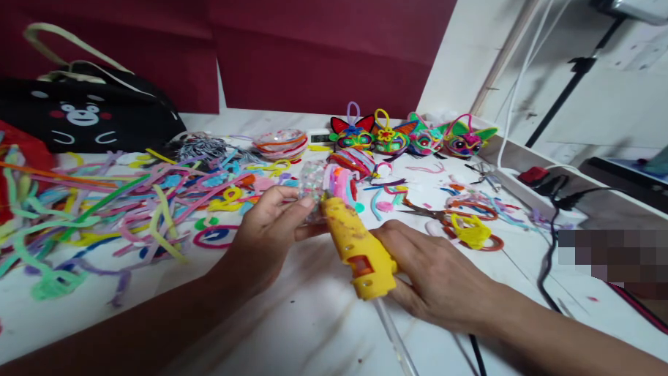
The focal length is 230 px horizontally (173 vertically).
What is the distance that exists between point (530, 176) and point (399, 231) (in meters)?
0.40

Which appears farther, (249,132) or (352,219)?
(249,132)

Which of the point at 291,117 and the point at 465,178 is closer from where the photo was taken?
the point at 465,178

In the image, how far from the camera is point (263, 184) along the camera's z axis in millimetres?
403

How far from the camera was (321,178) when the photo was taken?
24.3 cm

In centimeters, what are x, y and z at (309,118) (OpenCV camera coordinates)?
(-6.4, -24.2, 57.6)

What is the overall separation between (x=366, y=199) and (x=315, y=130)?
0.30 meters

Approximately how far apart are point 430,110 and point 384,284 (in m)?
0.64

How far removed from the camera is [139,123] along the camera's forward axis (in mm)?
476

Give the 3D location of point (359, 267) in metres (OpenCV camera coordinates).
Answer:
(0.020, 0.077, 0.181)

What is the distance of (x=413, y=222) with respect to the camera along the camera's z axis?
368mm

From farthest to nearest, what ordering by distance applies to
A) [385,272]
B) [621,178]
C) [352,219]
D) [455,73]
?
[621,178]
[455,73]
[352,219]
[385,272]

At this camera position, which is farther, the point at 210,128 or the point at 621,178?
the point at 621,178

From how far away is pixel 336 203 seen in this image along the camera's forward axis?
0.705 ft

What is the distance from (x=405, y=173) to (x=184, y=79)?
0.61 meters

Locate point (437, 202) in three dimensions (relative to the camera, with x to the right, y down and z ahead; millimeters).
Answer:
(186, 35, 403)

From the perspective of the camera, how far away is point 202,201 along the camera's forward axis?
353 millimetres

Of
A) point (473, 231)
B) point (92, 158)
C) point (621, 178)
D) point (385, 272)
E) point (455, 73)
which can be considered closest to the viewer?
point (385, 272)

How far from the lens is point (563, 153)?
0.78 m

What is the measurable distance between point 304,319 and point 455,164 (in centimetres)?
50.1

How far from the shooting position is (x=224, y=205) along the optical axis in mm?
354

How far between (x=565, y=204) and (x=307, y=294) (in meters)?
0.44

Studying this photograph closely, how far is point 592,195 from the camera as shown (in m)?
0.36
